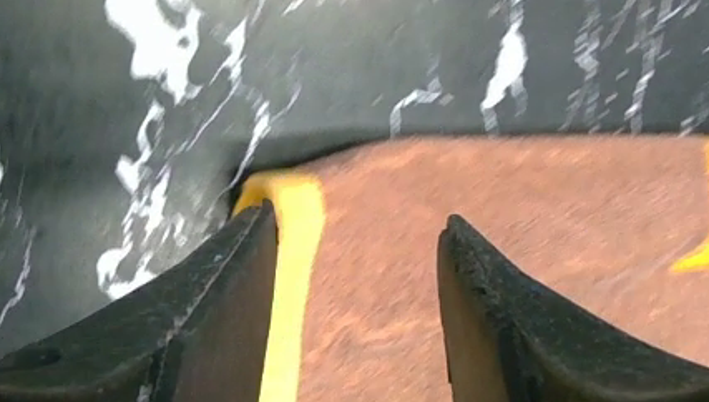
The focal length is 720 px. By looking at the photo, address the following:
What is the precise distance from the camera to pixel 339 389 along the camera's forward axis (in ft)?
0.81

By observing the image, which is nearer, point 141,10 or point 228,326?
point 228,326

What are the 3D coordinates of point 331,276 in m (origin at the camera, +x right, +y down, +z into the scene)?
(-0.007, 0.023, 0.229)

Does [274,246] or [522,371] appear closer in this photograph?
[522,371]

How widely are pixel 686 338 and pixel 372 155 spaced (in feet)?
0.62

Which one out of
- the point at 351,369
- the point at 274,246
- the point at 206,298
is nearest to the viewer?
the point at 206,298

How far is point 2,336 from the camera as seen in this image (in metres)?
0.21

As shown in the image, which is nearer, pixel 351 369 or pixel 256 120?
pixel 256 120

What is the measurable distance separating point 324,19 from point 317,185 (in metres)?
0.05

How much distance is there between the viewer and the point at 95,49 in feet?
0.65

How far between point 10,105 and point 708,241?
275 millimetres

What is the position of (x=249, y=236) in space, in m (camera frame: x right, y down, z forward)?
(-0.018, 0.006, 0.124)

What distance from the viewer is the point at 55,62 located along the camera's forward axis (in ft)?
0.64

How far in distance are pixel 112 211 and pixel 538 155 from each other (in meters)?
0.15

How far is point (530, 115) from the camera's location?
0.27 metres

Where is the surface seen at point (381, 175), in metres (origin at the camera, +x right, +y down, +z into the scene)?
(0.009, -0.009, 0.234)

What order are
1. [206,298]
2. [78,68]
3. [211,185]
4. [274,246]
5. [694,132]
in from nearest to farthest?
1. [206,298]
2. [274,246]
3. [78,68]
4. [211,185]
5. [694,132]

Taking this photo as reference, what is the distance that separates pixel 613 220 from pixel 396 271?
0.326 ft

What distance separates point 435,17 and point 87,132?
11.8 cm

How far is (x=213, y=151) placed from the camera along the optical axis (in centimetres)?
22.1

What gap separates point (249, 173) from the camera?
0.748 feet

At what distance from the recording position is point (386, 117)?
243mm

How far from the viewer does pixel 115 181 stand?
211mm
